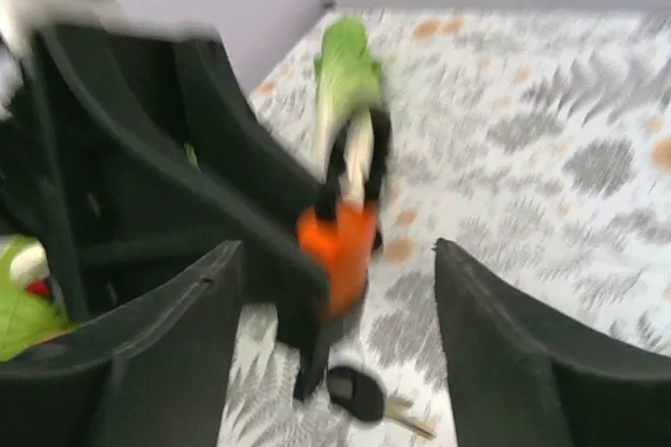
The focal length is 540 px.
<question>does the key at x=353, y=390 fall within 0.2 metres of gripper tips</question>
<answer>yes</answer>
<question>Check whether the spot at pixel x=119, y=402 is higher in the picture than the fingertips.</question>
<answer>no</answer>
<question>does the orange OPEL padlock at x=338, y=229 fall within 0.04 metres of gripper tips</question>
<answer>yes</answer>
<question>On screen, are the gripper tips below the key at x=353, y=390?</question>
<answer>no</answer>
